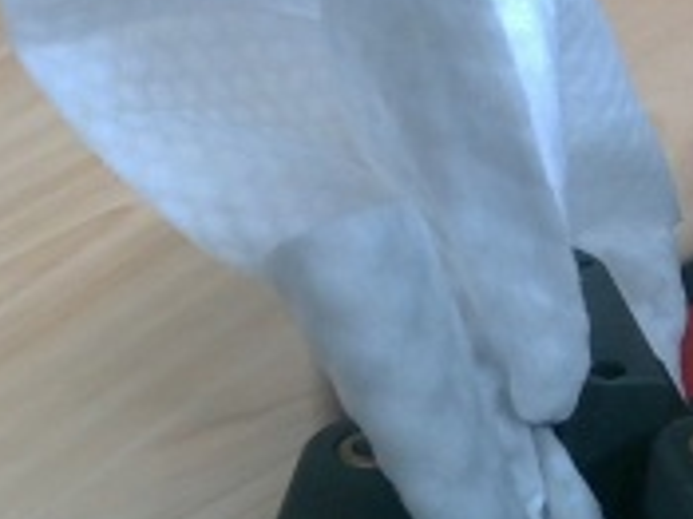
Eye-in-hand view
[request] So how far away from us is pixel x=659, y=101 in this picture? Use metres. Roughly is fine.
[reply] 0.22 metres.
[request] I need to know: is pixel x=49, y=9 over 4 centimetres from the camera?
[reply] Yes.
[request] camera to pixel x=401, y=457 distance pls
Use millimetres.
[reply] 67 millimetres.
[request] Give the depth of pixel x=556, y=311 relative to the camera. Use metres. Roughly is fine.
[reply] 0.08 metres.
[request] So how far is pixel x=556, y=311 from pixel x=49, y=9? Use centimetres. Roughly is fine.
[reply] 6 centimetres.
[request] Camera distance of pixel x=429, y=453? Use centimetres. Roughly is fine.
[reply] 7 centimetres.
